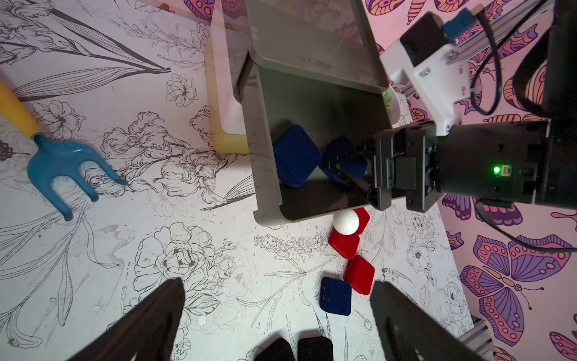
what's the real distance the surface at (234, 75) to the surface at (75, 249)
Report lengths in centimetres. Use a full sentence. The straight-line distance between the surface at (234, 75) and the surface at (75, 249) is 28cm.
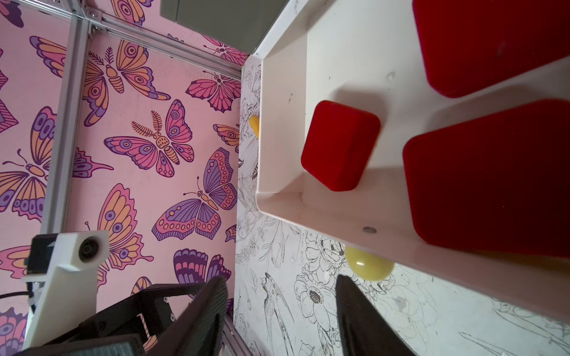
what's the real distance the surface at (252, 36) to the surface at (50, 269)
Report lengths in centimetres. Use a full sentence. The straight-line distance between the surface at (252, 36) and the surface at (50, 269) is 24cm.
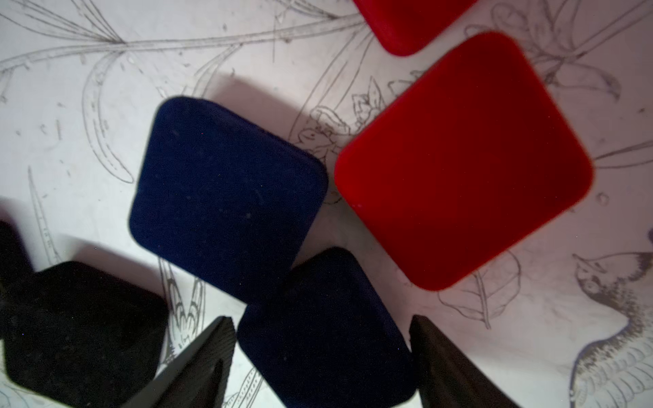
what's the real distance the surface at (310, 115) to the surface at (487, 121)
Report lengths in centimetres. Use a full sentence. The straight-line distance between the surface at (310, 115) and the surface at (487, 121) is 6cm.
